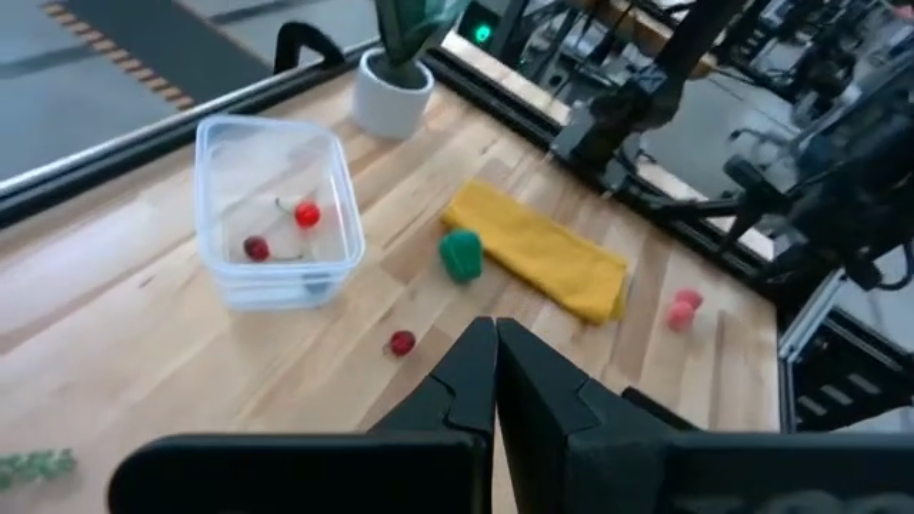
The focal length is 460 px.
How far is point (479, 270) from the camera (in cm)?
49.4
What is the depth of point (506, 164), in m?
0.673
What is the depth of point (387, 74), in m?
0.575
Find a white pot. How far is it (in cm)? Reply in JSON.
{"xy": [389, 107], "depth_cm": 57.4}
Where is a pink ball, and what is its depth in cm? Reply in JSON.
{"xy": [680, 314], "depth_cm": 57.9}
